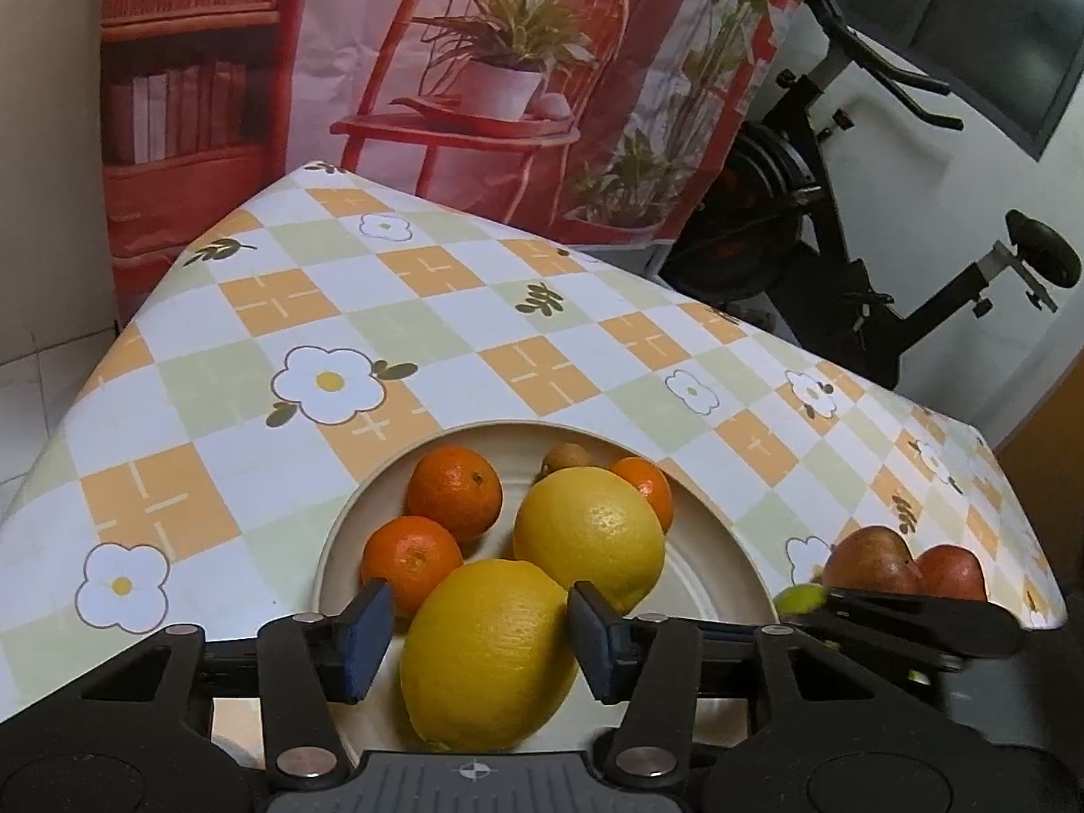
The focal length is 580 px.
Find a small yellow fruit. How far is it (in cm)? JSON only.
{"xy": [583, 525], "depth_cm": 19.6}
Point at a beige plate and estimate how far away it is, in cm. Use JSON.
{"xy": [711, 580], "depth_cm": 25.3}
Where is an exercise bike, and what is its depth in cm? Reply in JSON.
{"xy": [741, 246], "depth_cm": 127.3}
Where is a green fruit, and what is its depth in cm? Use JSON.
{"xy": [797, 594], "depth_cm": 23.2}
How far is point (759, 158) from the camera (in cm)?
113.1
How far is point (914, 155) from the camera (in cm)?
101.8
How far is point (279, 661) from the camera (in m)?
0.085
